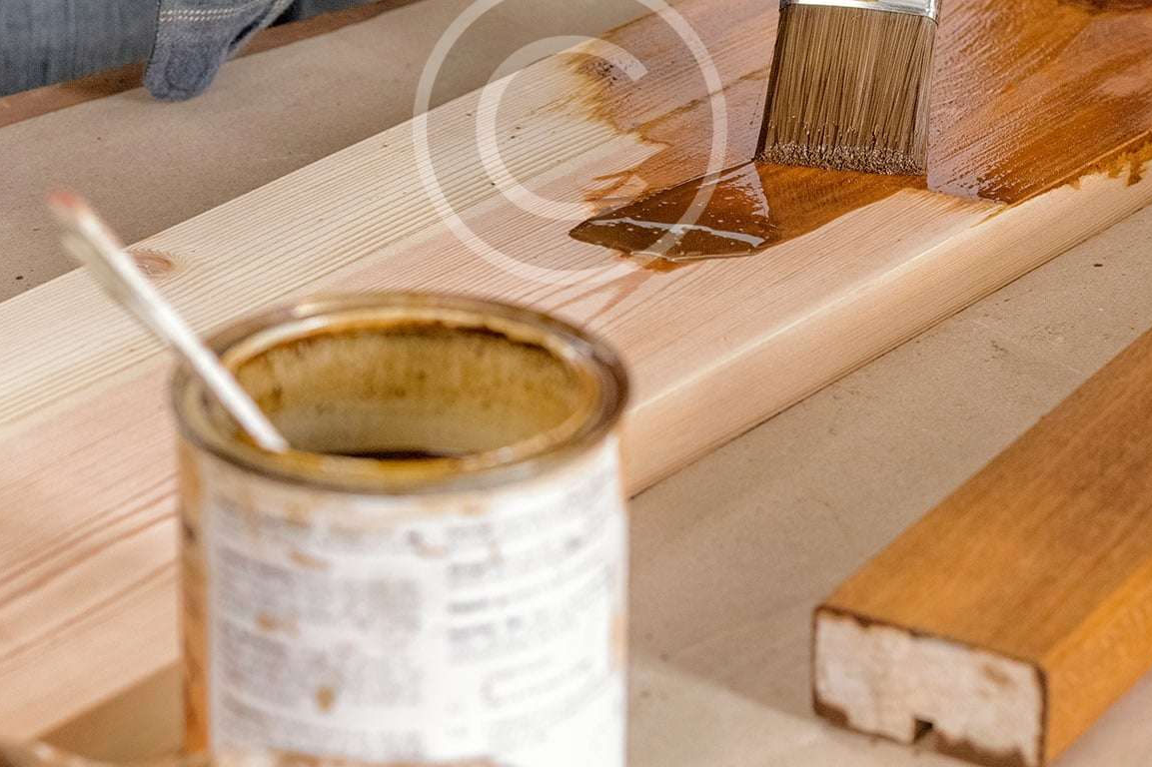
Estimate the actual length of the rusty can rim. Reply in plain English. I'd guess 0.100 m.
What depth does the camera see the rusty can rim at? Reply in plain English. Around 0.641 m.
